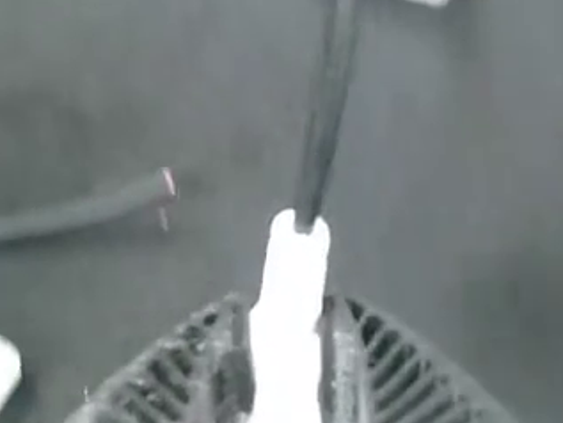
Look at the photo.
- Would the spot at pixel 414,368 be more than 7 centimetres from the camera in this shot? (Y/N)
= Y.
